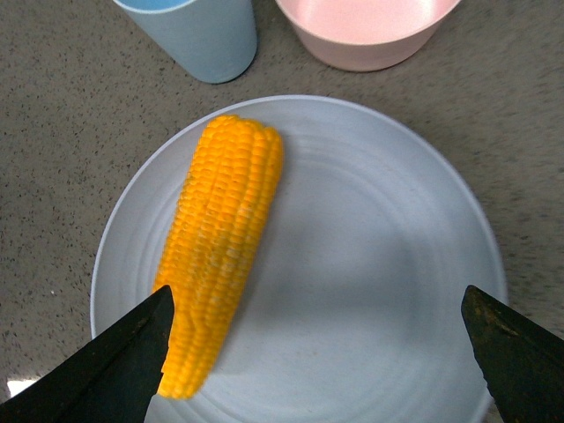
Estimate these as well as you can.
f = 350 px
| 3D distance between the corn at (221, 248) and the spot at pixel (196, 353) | 5.3 centimetres |
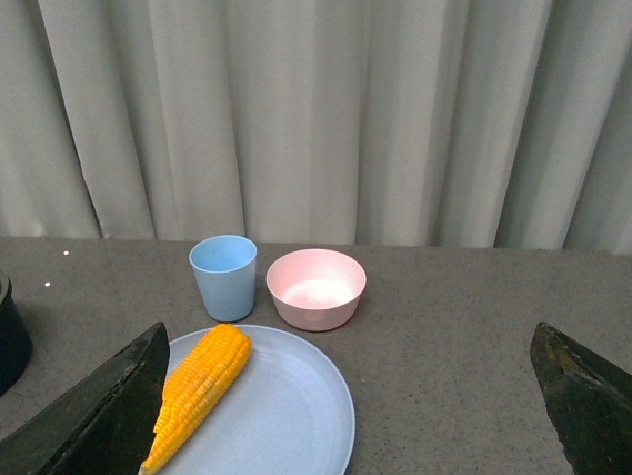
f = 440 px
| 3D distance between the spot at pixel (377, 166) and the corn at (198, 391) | 39.6 centimetres |
